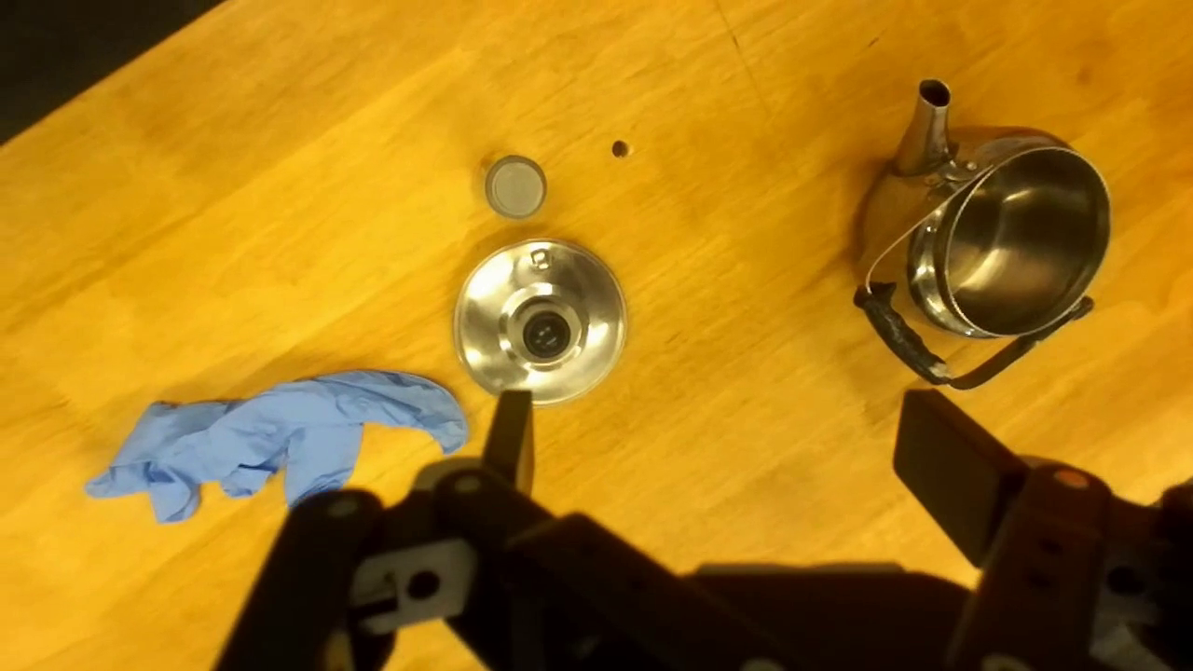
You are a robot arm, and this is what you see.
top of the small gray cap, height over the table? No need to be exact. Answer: Approx. 6 cm
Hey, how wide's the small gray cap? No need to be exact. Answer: Approx. 3 cm
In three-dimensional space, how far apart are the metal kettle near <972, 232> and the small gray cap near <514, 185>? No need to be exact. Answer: Approx. 28 cm
